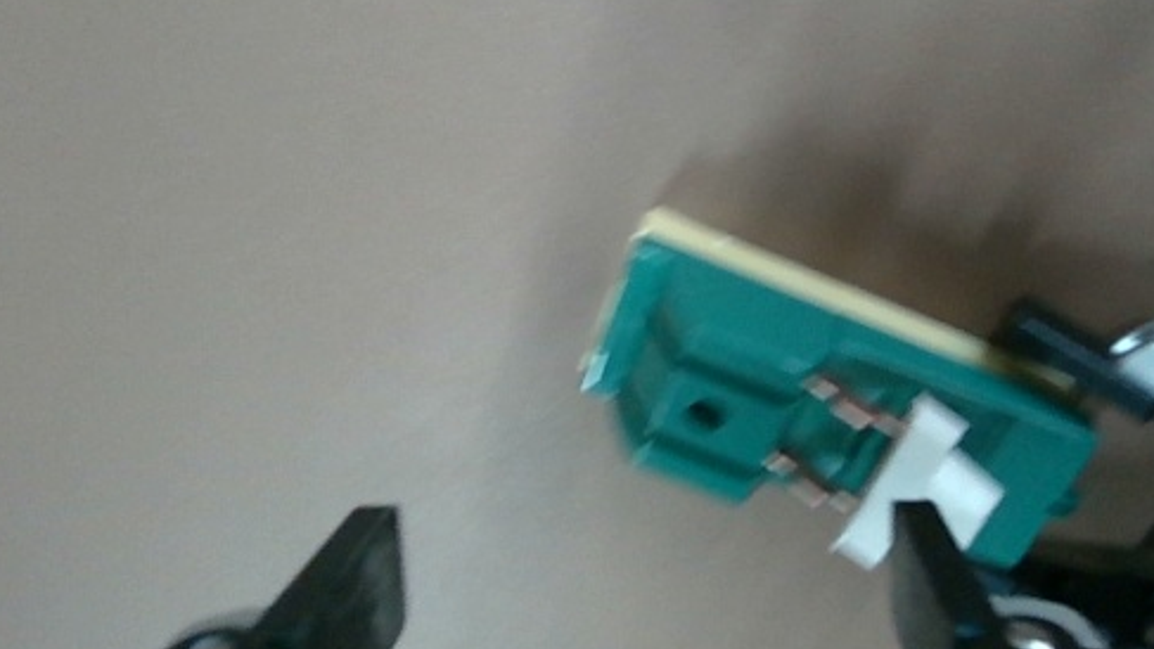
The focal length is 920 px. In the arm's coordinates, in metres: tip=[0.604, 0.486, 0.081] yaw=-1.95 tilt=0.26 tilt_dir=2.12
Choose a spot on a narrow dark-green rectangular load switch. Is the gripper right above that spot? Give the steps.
Narrow dark-green rectangular load switch: pixel (749, 370)
Going straight down, the gripper lands at: (671, 417)
Offset right in the picture ~ 0.016 m
Offset up in the picture ~ 0.011 m
Picture right, in the arm's axes = (cos(yaw), sin(yaw)) = (cos(-1.95), sin(-1.95)) = (-0.370, -0.929)
Picture up, in the arm's axes = (-sin(yaw), cos(yaw)) = (0.929, -0.370)
Move = offset right * picture right + offset up * picture up = 0.016 * (-0.370, -0.929) + 0.011 * (0.929, -0.370) = (0.004, -0.019) m
Target = tip + move = (0.604, 0.486) + (0.004, -0.019) = (0.608, 0.467) m
Length of the move = sqrt(0.004**2 + (-0.019)**2) = 0.019 m
Lined up (within 0.02 m)? 0.019 < 0.02, so yes
